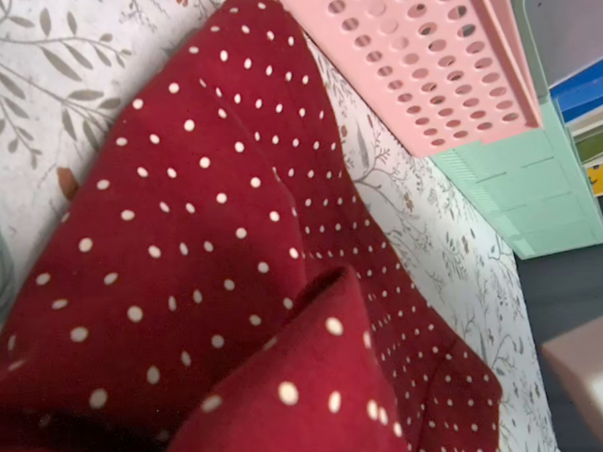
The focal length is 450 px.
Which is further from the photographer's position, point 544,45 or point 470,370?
point 544,45

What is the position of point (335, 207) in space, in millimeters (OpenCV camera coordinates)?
(13, -7, 217)

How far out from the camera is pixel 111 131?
0.419ft

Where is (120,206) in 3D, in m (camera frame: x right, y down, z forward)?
(-0.048, -0.005, 0.113)

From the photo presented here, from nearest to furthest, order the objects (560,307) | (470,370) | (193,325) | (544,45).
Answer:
(193,325) → (470,370) → (544,45) → (560,307)

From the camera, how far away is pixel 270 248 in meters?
0.153

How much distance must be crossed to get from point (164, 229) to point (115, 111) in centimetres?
4.2

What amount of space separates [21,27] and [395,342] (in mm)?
203

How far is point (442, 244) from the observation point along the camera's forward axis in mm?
398

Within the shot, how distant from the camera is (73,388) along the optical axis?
0.084 meters

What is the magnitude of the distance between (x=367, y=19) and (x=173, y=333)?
21.3cm

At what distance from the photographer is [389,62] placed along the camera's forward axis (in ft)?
0.966

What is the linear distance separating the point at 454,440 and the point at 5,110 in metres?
0.251

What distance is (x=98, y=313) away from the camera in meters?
0.096

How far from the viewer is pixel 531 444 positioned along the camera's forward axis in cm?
45.9

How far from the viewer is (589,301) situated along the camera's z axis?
2.074 feet

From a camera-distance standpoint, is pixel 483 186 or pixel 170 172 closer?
pixel 170 172

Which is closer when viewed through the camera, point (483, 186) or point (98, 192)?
point (98, 192)

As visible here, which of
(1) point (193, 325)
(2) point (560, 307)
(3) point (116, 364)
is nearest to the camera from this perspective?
(3) point (116, 364)

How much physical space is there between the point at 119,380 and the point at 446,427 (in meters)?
0.206

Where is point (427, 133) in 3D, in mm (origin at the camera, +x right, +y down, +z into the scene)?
(84, -61, 359)

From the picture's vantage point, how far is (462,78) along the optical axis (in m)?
0.309

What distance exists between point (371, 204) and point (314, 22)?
0.342 feet
